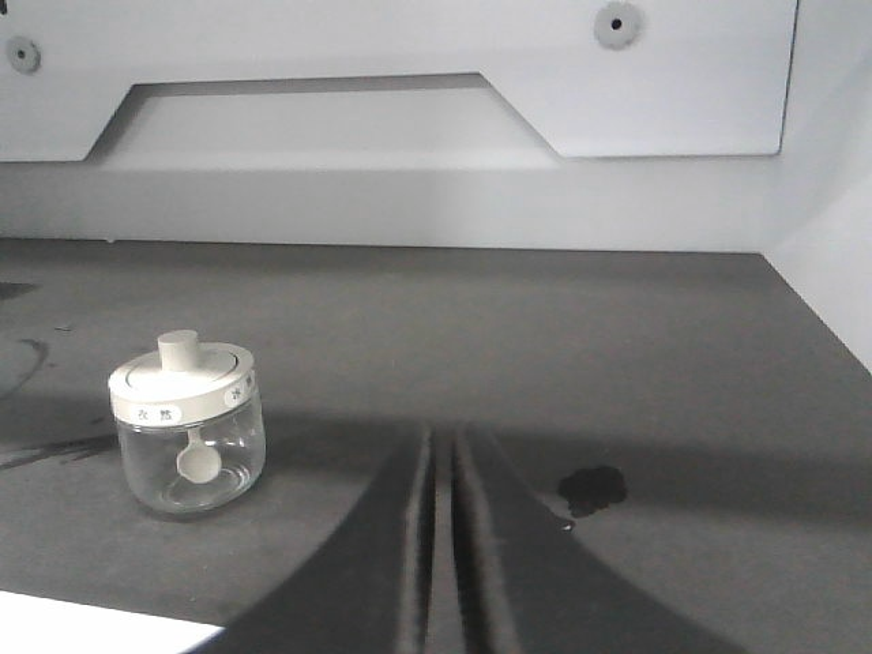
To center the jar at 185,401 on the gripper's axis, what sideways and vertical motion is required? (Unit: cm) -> 13.5 cm left, 11.1 cm down
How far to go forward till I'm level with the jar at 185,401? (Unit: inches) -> 8.9 in
